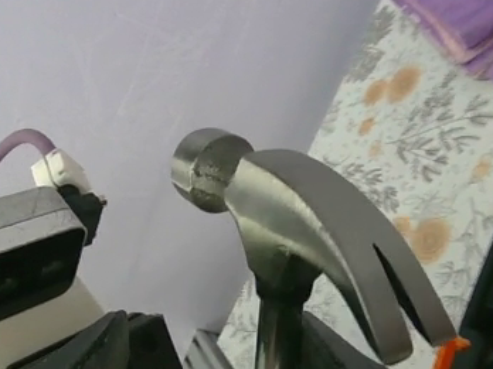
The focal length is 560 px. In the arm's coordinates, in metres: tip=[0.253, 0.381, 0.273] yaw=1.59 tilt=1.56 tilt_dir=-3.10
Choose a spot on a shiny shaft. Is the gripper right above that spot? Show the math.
Shiny shaft: at (279, 334)
Going straight down, the gripper lands: right of the picture
Error right in the picture ≈ 0.018 m (measured parallel to the ground, though from here the point appears left of the landing spot)
Error up in the picture ≈ -0.008 m
Picture right, in the arm's axes = (cos(yaw), sin(yaw)) = (cos(1.59), sin(1.59)) = (-0.019, 1.000)
Picture up, in the arm's axes = (-sin(yaw), cos(yaw)) = (-1.000, -0.019)
Move = error right * picture right + error up * picture up = 0.018 * (-0.019, 1.000) + (-0.008) * (-1.000, -0.019) = (0.008, 0.018) m
Target = tip + move = (0.253, 0.381) + (0.008, 0.018) = (0.261, 0.399) m
Length of the move = sqrt(0.008^2 + 0.018^2) = 0.01970 m
Lined up (within 0.02 m)? 0.01970 < 0.02, so yes
